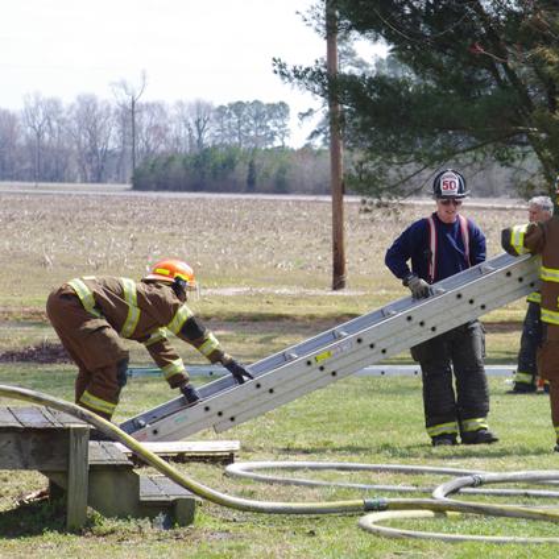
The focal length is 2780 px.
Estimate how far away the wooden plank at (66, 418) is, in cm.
1385.9
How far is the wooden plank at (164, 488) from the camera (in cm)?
1393.0
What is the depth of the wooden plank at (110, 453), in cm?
1389.1
